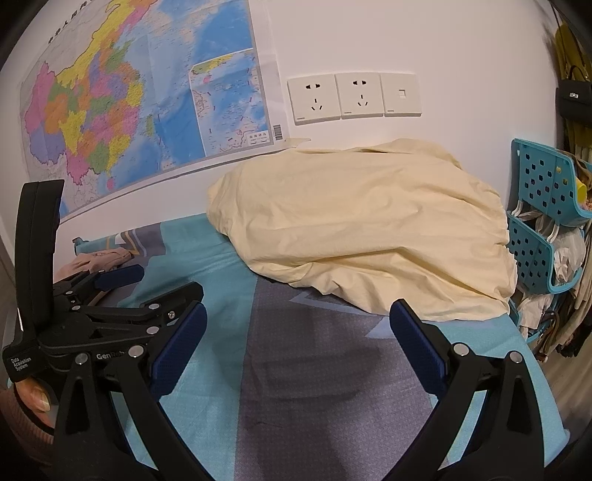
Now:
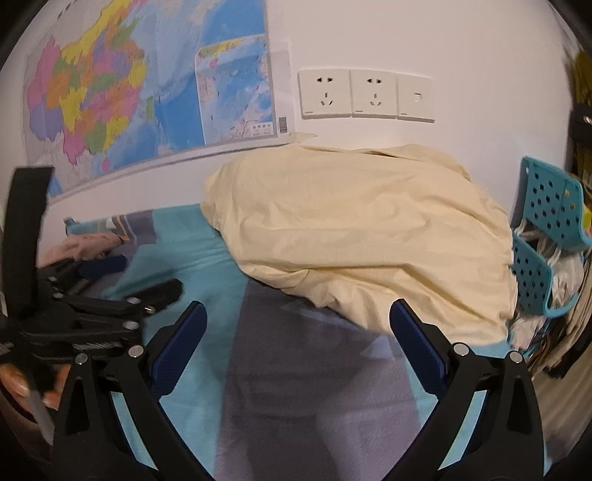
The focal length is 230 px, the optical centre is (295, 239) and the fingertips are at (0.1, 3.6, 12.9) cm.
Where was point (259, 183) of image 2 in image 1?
[260, 188]
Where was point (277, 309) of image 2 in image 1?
[286, 302]
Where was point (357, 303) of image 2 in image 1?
[359, 288]
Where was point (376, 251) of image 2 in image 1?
[372, 239]
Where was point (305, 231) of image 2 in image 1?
[306, 227]
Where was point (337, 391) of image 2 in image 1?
[346, 371]
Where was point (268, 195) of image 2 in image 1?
[269, 198]
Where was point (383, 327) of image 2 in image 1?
[385, 308]
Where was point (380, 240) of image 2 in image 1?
[375, 229]
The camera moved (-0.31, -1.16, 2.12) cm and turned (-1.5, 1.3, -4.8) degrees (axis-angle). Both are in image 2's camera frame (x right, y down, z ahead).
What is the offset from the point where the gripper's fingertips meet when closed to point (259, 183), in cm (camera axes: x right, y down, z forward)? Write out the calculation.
In image 1: (260, 188)
Lens distortion: small
Corrected for the turn = (260, 188) rotated by (1.5, -1.3, 4.8) degrees = (259, 178)
Shift in y = 178 - 183 = -5 px, too small to triangulate
Estimated depth ≈ 29.9 cm
Right of the camera ≈ -4.9 cm
Down from the camera ≈ -7.5 cm
Offset = (right, down, depth) - fingertips = (-4.9, -7.5, 29.9) - (0.1, 3.6, 12.9) = (-5.0, -11.1, 17.0) cm
Between the fingers? no
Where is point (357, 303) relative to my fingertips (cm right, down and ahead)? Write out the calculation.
In image 1: (359, 288)
Lens distortion: too large to triangulate
Estimated depth ≈ 20.9 cm
Right of the camera ≈ 5.9 cm
Down from the camera ≈ 6.2 cm
Offset = (right, down, depth) - fingertips = (5.9, 6.2, 20.9) - (0.1, 3.6, 12.9) = (5.8, 2.6, 8.0) cm
Between the fingers? no
